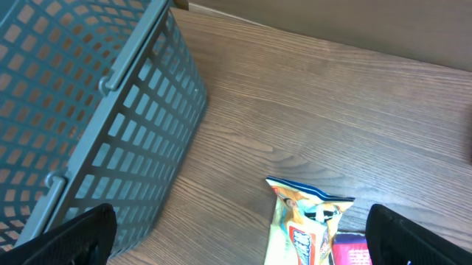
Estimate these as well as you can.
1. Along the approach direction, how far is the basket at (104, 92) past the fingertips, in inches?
Around 5.8 inches.
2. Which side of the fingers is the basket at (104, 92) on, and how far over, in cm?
Left 12.4 centimetres.
